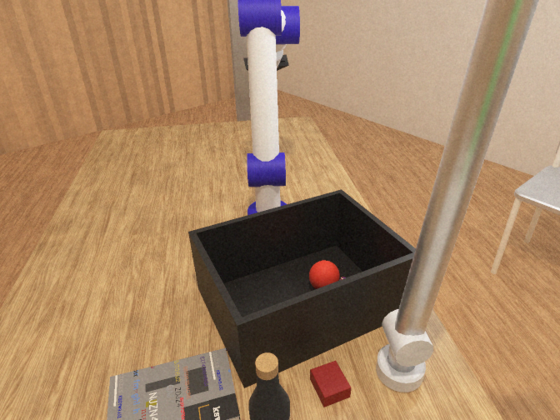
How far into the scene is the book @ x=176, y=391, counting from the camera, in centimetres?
roughly 74.5 centimetres

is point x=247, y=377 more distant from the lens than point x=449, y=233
yes

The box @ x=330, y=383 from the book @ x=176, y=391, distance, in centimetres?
roughly 28.0 centimetres

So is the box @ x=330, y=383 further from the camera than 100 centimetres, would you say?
no

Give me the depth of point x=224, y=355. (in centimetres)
roughly 80.7 centimetres

